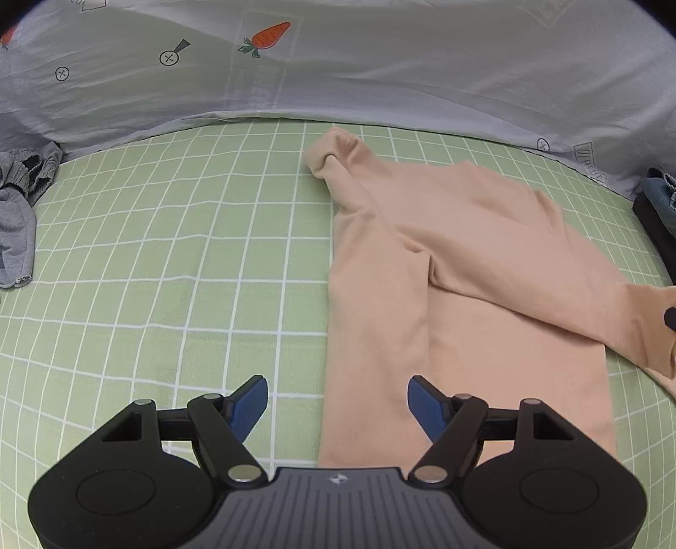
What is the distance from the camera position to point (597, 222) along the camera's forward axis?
0.337 m

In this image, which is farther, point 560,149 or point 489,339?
point 560,149

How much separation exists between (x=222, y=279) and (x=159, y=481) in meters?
0.218

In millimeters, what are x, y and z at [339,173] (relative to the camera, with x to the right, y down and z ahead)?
(2, -122, 269)

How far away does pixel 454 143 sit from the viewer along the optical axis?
38.1 centimetres

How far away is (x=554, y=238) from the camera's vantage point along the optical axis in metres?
0.290

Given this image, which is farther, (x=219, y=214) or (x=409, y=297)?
(x=219, y=214)

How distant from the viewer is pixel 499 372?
221mm

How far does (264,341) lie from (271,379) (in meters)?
0.029

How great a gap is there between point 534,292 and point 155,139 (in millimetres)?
512

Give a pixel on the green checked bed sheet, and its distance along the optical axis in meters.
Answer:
(169, 262), 0.259 meters

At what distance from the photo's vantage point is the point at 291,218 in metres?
0.290

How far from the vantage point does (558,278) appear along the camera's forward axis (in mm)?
261

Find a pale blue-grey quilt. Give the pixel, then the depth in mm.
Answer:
(338, 72), 346 mm

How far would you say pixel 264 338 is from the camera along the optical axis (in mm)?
231

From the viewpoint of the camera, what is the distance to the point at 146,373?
210mm

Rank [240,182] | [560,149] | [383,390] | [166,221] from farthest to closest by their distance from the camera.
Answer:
[560,149]
[240,182]
[166,221]
[383,390]

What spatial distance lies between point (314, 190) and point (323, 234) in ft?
0.204

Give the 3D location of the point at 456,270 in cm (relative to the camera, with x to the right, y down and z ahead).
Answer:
(10.1, -3.1, 25.4)
